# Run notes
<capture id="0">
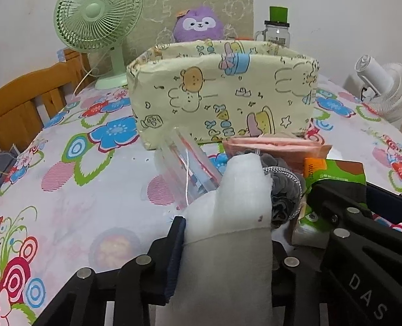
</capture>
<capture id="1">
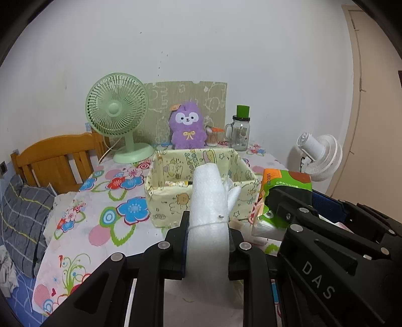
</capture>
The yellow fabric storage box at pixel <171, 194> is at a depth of 0.233 m.
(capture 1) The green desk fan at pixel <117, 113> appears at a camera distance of 0.388 m.
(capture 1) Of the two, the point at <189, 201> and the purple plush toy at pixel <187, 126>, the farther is the purple plush toy at pixel <187, 126>.
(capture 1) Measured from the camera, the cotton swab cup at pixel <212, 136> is 0.638 m away.
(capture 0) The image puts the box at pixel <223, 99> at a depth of 0.188 m.
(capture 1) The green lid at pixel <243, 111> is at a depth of 0.548 m.
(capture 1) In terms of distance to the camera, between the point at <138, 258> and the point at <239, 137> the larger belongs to the point at <239, 137>.
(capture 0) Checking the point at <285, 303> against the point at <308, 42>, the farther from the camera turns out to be the point at <308, 42>.
